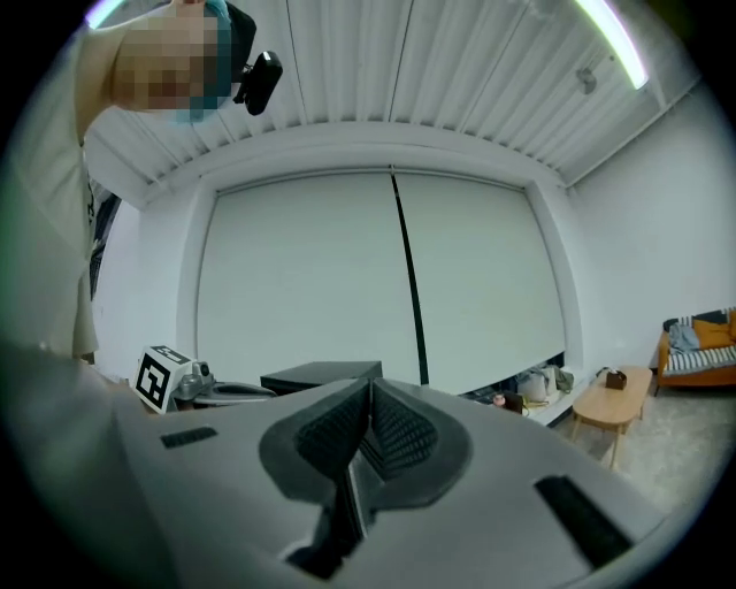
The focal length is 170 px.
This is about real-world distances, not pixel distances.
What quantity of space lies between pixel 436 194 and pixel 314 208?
1.10 meters

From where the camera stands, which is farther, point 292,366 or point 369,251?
point 369,251

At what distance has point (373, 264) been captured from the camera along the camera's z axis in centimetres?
127.1

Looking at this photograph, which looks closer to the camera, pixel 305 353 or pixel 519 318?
pixel 305 353

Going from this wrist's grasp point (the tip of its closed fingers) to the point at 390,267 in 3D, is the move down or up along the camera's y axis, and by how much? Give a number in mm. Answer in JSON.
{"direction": "up", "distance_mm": 246}

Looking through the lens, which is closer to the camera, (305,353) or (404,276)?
(305,353)

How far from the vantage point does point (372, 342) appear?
116.6cm

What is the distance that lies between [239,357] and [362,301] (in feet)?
3.31

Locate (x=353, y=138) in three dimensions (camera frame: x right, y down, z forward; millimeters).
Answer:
(-166, -1348, 1211)

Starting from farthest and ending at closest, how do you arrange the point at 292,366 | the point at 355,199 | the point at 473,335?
the point at 355,199
the point at 473,335
the point at 292,366

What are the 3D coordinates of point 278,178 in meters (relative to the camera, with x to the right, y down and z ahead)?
(-0.877, -1.071, 1.334)

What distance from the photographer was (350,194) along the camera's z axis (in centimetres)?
137.1

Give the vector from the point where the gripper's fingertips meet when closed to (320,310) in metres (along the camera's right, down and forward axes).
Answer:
(-0.357, 0.063, 1.068)

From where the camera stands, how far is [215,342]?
104.8 centimetres

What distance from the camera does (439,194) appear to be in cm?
144.0

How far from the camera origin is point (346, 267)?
1.25 metres

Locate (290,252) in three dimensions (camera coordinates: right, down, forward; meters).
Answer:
(-0.627, -0.312, 1.232)

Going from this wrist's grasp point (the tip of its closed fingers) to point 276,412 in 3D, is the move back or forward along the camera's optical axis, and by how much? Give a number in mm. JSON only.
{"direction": "back", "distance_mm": 48}

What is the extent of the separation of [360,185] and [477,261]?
121.7 centimetres

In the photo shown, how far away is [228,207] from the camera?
1.26 meters

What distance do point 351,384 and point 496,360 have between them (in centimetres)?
155.7

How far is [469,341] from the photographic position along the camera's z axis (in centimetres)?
119.5

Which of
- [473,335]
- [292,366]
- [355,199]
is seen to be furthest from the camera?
[355,199]

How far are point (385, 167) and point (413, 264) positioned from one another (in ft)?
3.24

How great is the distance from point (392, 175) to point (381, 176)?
111mm

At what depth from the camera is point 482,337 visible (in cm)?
120.9

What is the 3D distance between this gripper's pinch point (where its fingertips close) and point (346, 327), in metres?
1.09
